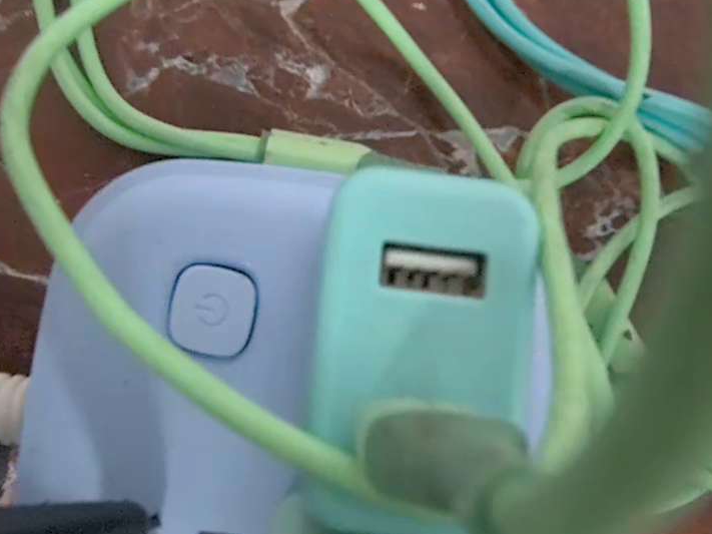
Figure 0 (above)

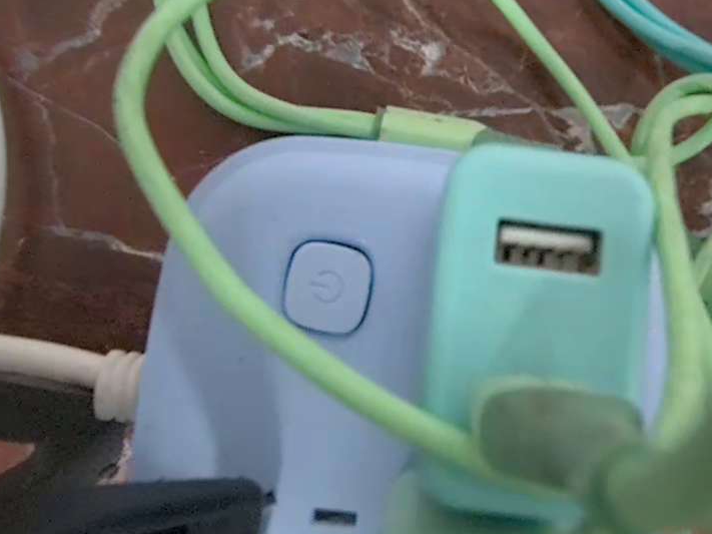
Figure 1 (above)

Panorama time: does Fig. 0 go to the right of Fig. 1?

yes

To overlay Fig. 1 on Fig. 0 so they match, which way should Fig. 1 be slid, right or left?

left

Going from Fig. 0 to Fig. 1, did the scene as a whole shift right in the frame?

yes

